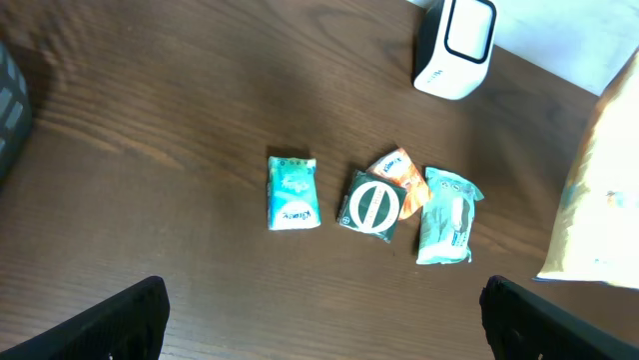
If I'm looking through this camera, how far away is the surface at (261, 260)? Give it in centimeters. 33.9 centimeters
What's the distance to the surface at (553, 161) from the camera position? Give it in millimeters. 536 millimeters
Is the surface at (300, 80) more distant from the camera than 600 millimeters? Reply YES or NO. NO
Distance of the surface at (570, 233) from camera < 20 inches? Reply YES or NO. YES
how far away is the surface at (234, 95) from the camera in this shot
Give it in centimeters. 36.8 centimeters
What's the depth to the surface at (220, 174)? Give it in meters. 0.344 meters
